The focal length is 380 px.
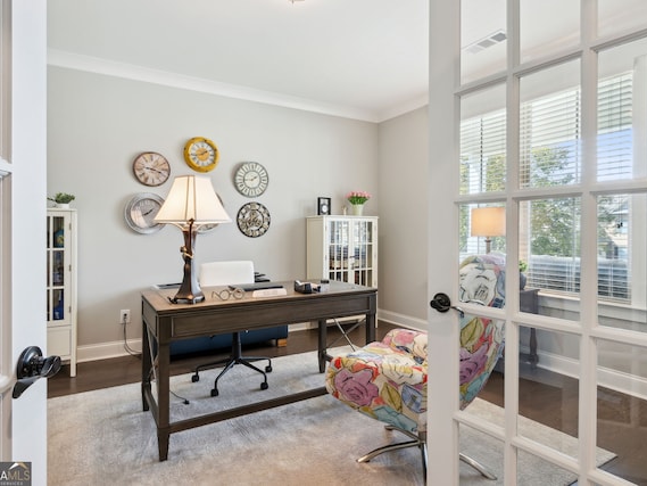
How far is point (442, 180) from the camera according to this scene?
3.90ft

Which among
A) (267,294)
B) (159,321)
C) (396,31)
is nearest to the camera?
(159,321)

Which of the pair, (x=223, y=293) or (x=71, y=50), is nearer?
(x=223, y=293)

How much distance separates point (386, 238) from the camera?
5.08 metres

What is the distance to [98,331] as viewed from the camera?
3552mm

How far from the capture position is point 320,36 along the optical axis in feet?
10.2

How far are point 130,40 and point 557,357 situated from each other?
3.65 metres

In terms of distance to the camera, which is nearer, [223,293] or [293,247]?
[223,293]

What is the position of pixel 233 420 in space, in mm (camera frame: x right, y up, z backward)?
(-560, -1108, -2367)

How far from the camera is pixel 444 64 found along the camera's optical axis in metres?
1.17

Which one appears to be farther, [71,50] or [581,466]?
[71,50]

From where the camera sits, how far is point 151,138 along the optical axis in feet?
12.4

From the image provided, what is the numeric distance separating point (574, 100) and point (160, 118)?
3775mm

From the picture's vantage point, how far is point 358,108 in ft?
16.1

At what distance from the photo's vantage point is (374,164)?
17.1 feet

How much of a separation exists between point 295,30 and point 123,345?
3.24 m

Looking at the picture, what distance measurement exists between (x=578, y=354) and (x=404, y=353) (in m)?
1.37

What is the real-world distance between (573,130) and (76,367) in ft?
12.8

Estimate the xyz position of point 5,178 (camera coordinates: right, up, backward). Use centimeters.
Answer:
(-52, 11, -62)

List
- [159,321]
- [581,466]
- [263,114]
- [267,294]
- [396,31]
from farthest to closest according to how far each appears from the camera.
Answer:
[263,114], [396,31], [267,294], [159,321], [581,466]

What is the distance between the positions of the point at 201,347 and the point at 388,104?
3555 mm

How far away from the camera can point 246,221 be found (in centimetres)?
429

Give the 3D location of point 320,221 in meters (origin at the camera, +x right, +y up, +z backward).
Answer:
(-0.04, 0.25, -4.43)
